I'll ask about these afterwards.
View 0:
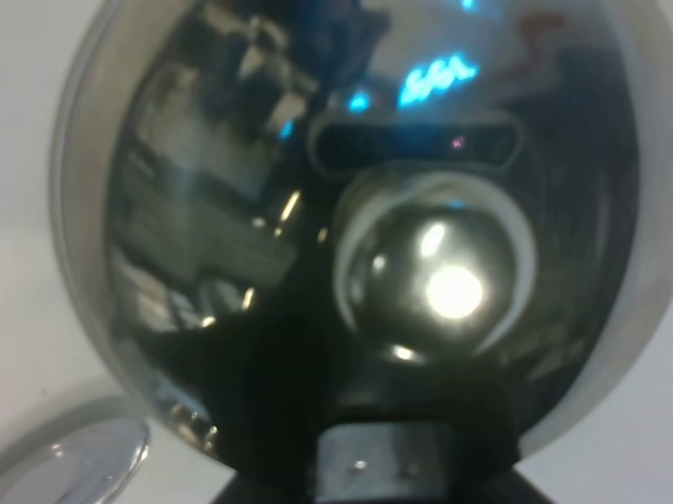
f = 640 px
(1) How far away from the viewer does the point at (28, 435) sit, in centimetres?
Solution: 23.9
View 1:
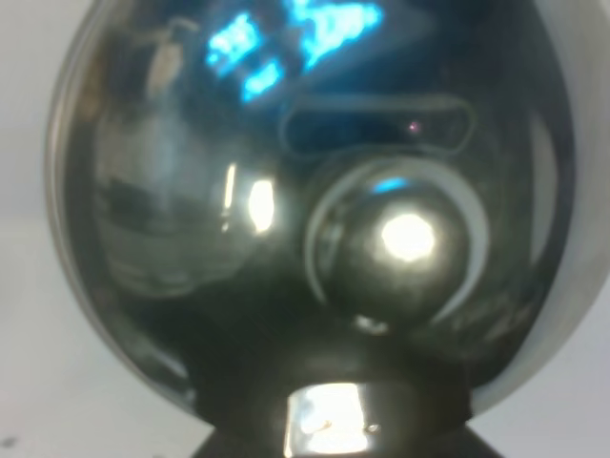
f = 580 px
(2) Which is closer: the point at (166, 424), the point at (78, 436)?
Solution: point at (78, 436)
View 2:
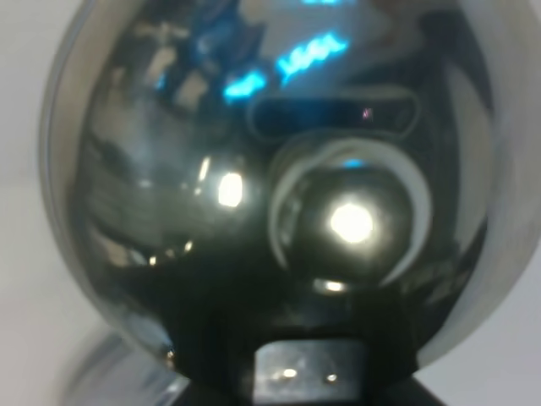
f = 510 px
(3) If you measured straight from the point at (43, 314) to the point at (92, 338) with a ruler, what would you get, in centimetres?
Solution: 4.0
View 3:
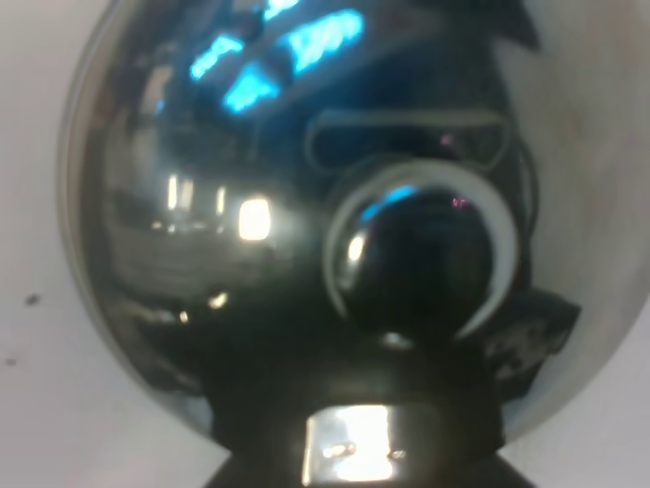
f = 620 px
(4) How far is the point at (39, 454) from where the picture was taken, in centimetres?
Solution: 20.6
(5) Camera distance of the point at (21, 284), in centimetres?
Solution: 18.0
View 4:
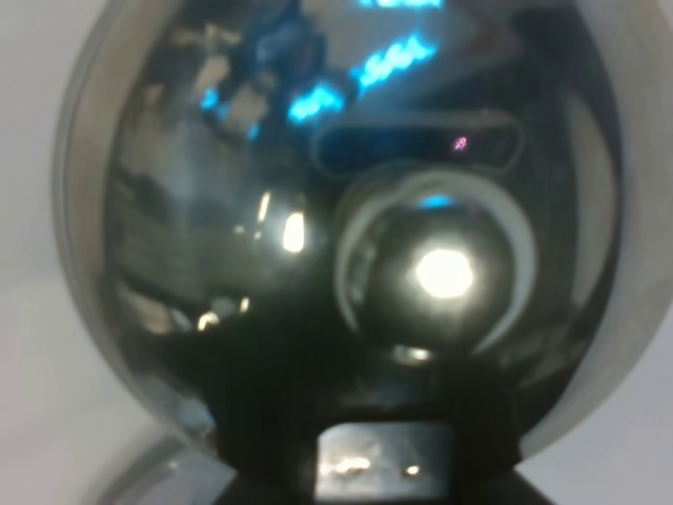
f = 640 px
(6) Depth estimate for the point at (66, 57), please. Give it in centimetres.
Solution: 16.1
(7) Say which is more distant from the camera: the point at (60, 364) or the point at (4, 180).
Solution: point at (60, 364)
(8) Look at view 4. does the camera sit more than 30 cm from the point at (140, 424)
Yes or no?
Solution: no
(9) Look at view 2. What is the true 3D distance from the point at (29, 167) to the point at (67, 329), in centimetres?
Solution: 9.3
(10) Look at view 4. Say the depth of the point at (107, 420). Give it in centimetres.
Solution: 23.5
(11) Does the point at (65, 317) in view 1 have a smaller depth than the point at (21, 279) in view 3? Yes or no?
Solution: no
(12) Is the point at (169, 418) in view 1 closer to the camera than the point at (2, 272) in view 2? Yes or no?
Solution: no
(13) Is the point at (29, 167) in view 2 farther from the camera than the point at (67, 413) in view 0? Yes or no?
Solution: no
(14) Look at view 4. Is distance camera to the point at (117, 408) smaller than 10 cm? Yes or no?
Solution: no
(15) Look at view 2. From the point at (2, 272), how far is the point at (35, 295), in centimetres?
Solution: 2.2
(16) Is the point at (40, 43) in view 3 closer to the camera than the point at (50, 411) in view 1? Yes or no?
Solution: yes
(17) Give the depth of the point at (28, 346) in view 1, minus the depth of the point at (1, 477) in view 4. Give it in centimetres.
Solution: 3.4
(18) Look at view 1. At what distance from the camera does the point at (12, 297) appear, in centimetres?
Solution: 23.1
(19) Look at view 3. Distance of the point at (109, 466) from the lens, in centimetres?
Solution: 22.6
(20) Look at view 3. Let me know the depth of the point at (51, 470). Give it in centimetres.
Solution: 21.1
